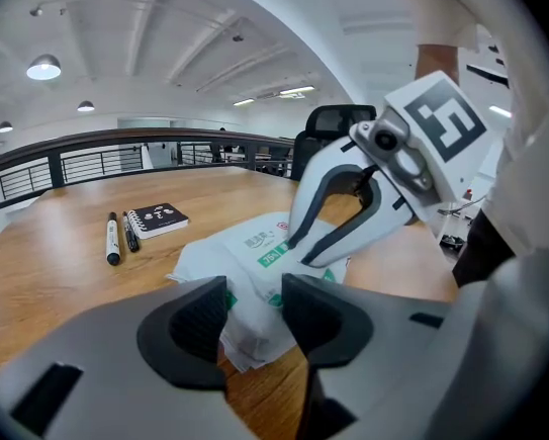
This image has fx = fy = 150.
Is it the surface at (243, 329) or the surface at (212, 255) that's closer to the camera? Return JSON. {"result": "surface at (243, 329)"}
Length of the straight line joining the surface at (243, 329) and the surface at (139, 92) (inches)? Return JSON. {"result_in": 259.2}
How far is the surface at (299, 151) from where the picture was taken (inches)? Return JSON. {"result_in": 31.0}
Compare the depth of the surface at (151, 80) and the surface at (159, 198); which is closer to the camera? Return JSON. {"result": "surface at (159, 198)"}
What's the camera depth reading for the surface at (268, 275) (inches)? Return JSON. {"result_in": 4.7}
